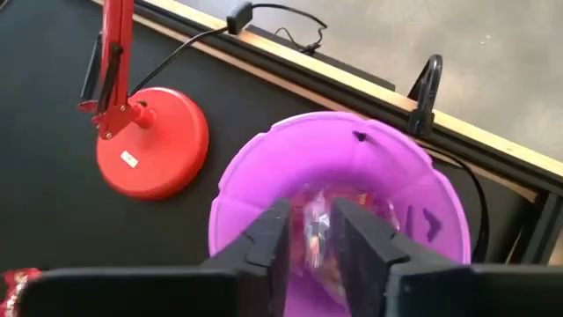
Which of pixel x=32, y=53 or pixel x=433, y=245 is the shorter distance from the camera?
pixel x=433, y=245
For pixel x=118, y=266 and pixel x=15, y=124, whose distance to the camera is larger?
pixel x=15, y=124
Which is nearer to us in this shot, pixel x=509, y=143 or pixel x=470, y=28?
pixel x=509, y=143
